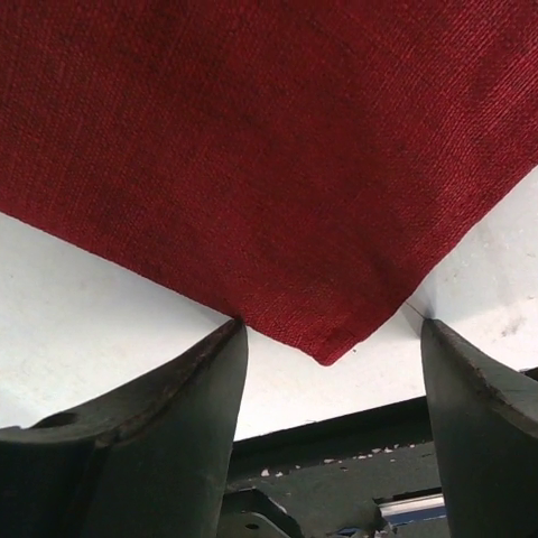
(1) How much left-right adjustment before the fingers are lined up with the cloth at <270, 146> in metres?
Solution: 0.014 to the left
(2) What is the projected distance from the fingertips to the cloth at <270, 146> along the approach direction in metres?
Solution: 0.011
